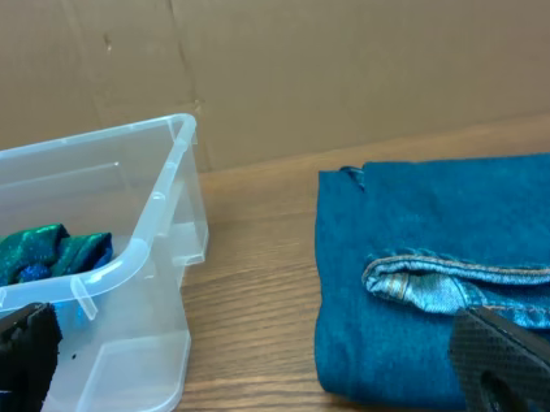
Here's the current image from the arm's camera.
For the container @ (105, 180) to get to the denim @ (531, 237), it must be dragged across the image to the right.
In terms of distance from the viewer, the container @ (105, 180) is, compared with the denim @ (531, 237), farther.
